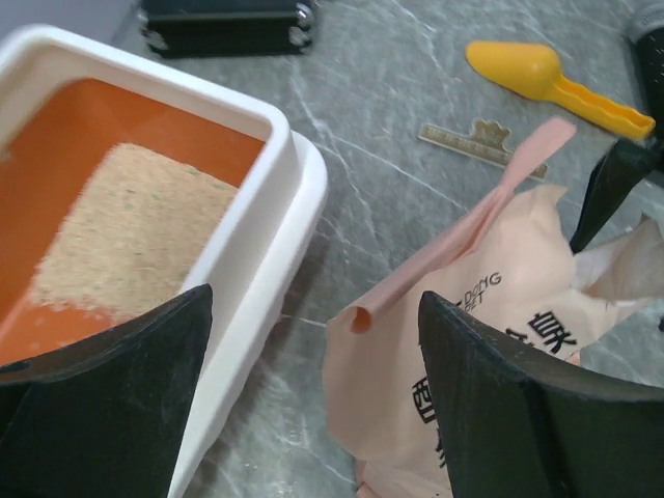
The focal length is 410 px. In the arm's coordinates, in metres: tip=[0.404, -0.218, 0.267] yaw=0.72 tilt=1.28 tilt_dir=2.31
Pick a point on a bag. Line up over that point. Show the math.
Bag: pixel (505, 265)
Spot straight below the gripper: (336, 375)
Offset right in the picture ≈ 0.100 m
Offset up in the picture ≈ 0.041 m
Picture right, in the arm's axes = (cos(yaw), sin(yaw)) = (cos(0.72), sin(0.72)) = (0.752, 0.659)
Picture up, in the arm's axes = (-sin(yaw), cos(yaw)) = (-0.659, 0.752)
Move = offset right · picture right + offset up · picture up = 0.100 · (0.752, 0.659) + 0.041 · (-0.659, 0.752) = (0.048, 0.097) m
Target = tip + move = (0.404, -0.218) + (0.048, 0.097) = (0.452, -0.121) m
Distance to move = √(0.048² + 0.097²) = 0.108 m
Lined up already (within 0.02 m)? 0.108 ≥ 0.02, so no
